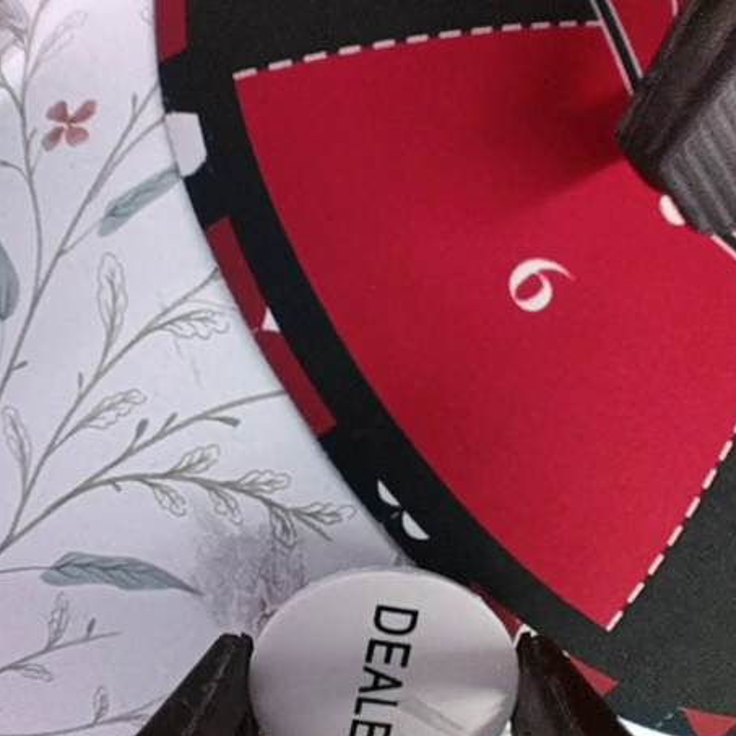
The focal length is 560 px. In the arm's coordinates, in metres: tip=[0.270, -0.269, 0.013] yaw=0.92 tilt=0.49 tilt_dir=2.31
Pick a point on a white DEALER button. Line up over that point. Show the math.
White DEALER button: at (385, 676)
Going straight down, the gripper lands at: (385, 663)
Gap right in the image: about 0.000 m
Gap up in the image: about 0.002 m
Image right, in the arm's axes = (cos(yaw), sin(yaw)) = (cos(0.92), sin(0.92)) = (0.606, 0.796)
Image up, in the arm's axes = (-sin(yaw), cos(yaw)) = (-0.796, 0.606)
Move = gap right * image right + gap up * image up = 0.000 * (0.606, 0.796) + 0.002 * (-0.796, 0.606) = (-0.002, 0.001) m
New position = tip + move = (0.270, -0.269) + (-0.002, 0.001) = (0.268, -0.268) m
Distance to move = sqrt((-0.002)^2 + 0.001^2) = 0.002 m
Lined up before the move (within 0.02 m)? 0.002 < 0.02, so yes
